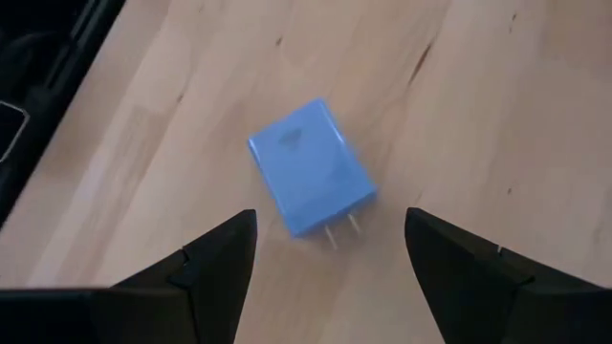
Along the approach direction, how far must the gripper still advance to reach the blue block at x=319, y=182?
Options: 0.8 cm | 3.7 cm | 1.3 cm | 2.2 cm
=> 3.7 cm
